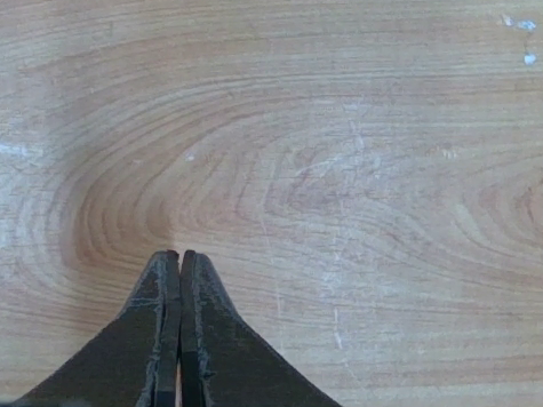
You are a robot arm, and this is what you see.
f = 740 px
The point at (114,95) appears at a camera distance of 0.159 m.
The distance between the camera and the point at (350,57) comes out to 0.167 m.
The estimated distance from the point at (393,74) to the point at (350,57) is 0.011 m.
